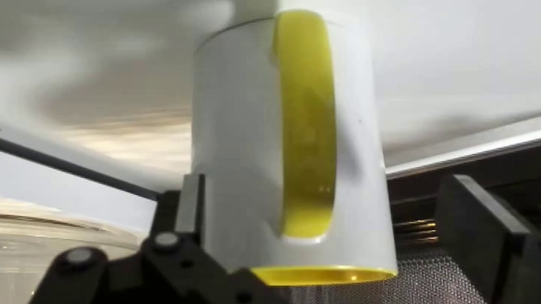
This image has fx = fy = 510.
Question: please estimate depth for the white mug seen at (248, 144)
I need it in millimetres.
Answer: 183 mm

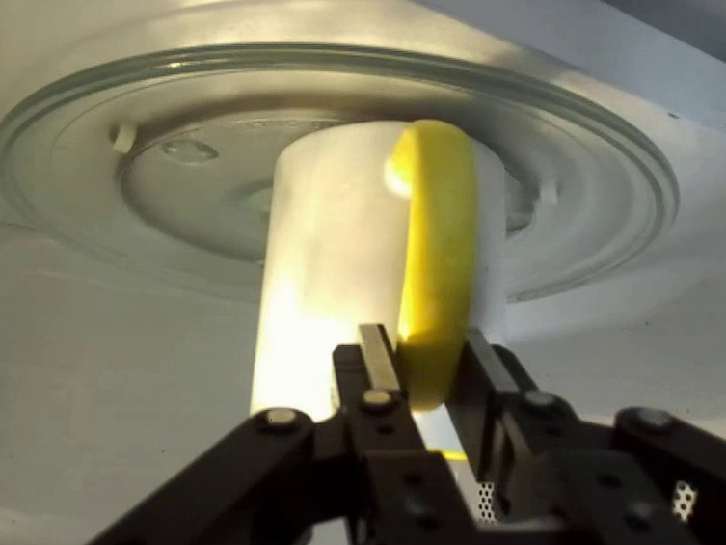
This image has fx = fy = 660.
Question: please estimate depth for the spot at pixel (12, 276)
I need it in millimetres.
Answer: 349 mm

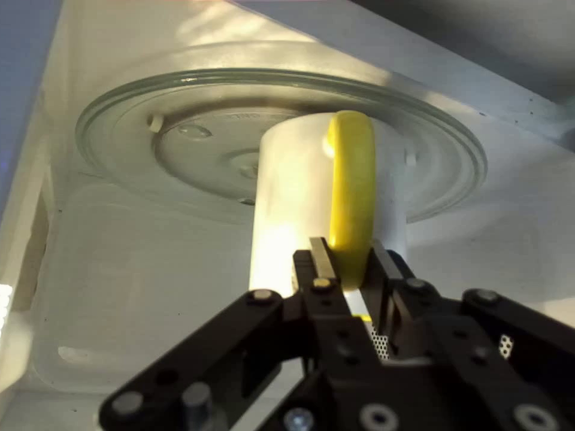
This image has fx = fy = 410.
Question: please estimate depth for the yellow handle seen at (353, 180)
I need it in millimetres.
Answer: 155 mm

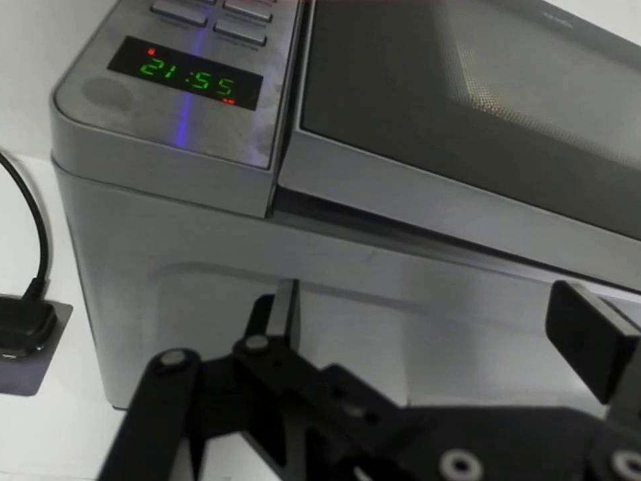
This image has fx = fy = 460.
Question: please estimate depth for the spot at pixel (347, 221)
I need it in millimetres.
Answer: 187 mm

